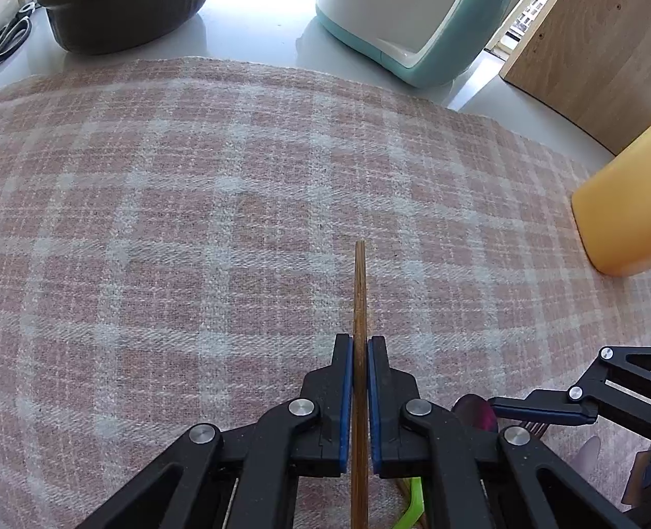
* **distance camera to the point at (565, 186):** 250 millimeters
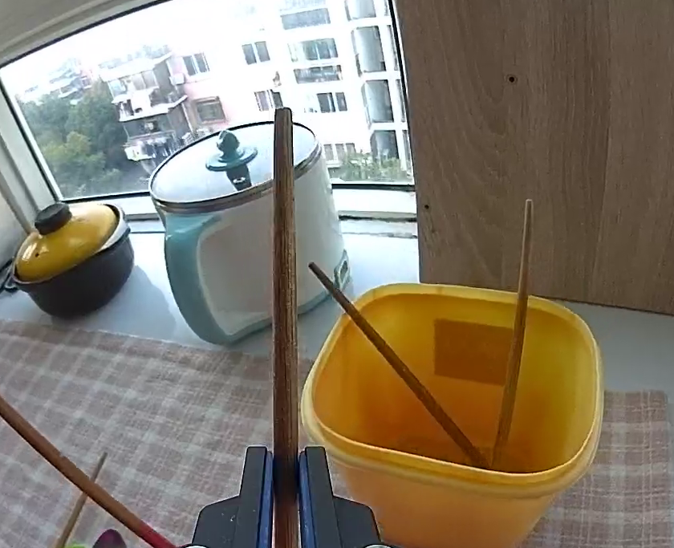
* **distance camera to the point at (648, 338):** 396 millimeters
